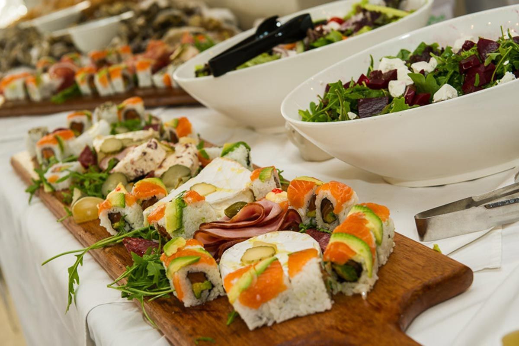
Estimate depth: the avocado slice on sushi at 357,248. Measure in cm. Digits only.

50.4

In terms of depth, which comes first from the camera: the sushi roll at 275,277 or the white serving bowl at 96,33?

sushi roll

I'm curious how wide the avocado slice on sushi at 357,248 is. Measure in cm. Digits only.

1.2

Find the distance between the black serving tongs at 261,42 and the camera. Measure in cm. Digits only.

80.0

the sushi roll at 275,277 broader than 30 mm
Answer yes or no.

yes

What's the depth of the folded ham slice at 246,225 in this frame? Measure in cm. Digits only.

57.9

